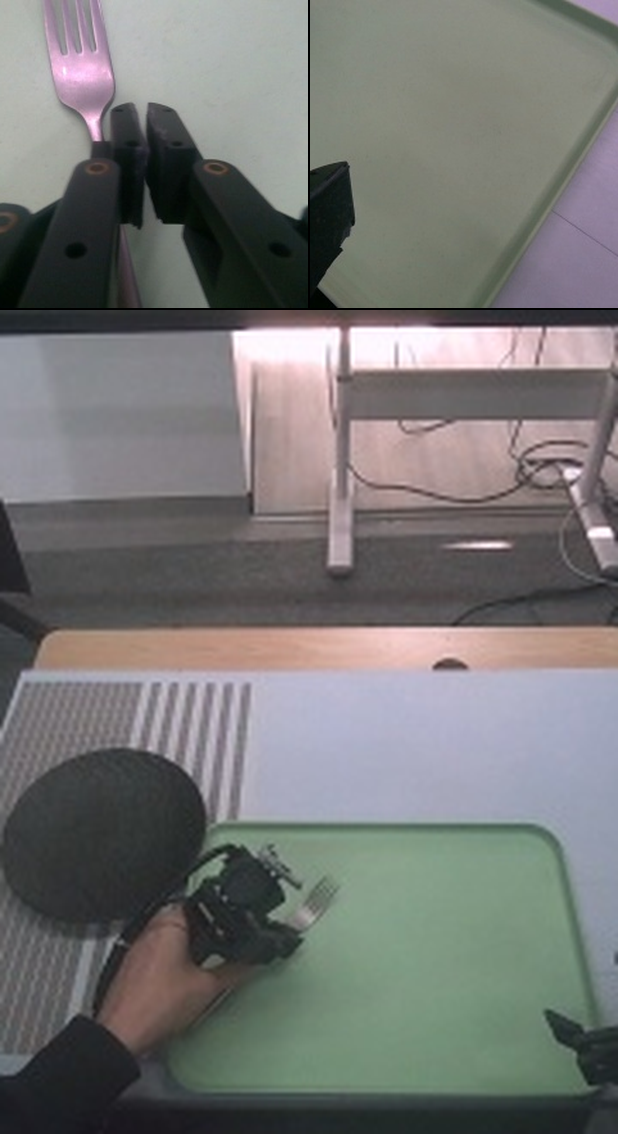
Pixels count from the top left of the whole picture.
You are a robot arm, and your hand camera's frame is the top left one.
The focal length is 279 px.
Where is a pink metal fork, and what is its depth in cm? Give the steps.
Position in the image: (80, 71)
Opposite edges: (51, 73), (111, 64)
Apparent span = √((111 − 51)² + (73 − 64)²) = 61 px
True span ≈ 2.5 cm
Distance from the camera = focal length × true span ÷ apparent span = 279 × 2.5 ÷ 61 = 11.4 cm
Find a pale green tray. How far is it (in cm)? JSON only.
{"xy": [267, 77], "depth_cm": 13.0}
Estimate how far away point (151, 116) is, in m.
0.098
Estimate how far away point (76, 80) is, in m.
0.115
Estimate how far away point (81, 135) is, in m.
0.114
